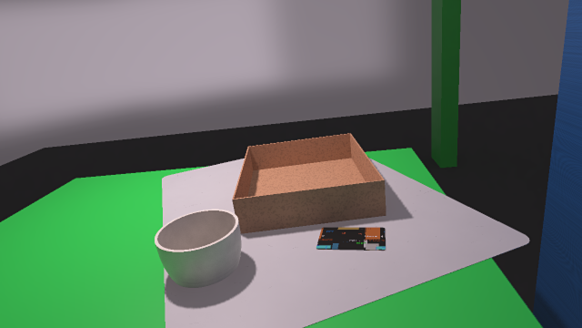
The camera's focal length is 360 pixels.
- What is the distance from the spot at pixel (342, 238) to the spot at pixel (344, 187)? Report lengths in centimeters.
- Approximately 7.1 centimetres.
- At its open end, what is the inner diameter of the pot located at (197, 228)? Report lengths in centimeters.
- Approximately 9.3 centimetres.
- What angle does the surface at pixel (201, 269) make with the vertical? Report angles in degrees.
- Approximately 7°.
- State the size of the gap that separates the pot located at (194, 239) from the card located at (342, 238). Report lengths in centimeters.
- Approximately 9.5 centimetres.
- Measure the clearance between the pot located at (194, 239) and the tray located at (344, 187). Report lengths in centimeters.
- Approximately 2.8 centimetres.
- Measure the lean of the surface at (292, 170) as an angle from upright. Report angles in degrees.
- Approximately 90°.
